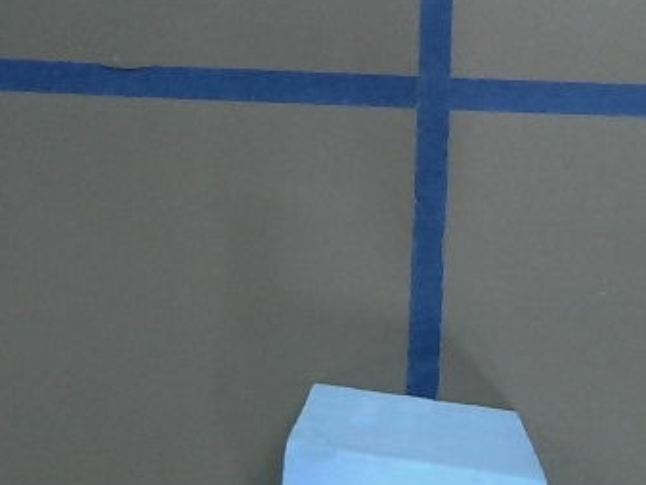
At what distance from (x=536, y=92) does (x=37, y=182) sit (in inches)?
6.08

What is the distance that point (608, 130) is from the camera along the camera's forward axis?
0.259 metres

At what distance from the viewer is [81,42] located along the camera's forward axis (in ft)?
0.888

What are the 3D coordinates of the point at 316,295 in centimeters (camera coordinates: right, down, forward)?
(-0.2, 1.6, 27.0)

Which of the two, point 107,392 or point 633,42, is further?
point 107,392

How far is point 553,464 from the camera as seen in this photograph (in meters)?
0.268

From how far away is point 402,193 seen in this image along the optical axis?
266 millimetres

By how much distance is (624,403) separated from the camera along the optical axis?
0.868 ft

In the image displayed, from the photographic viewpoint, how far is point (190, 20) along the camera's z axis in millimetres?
267

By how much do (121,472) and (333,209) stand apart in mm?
102

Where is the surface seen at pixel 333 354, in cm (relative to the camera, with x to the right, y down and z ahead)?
(0.3, 3.3, 27.1)

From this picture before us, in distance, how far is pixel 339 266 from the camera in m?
0.269

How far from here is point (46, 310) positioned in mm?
278

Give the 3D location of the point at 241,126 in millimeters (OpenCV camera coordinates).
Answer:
(-25, -35, 268)

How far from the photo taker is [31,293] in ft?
0.912

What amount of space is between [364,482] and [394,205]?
0.088 meters

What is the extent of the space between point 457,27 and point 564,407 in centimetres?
11.9

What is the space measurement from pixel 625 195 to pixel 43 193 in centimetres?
17.7

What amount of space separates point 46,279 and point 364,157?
0.340 ft
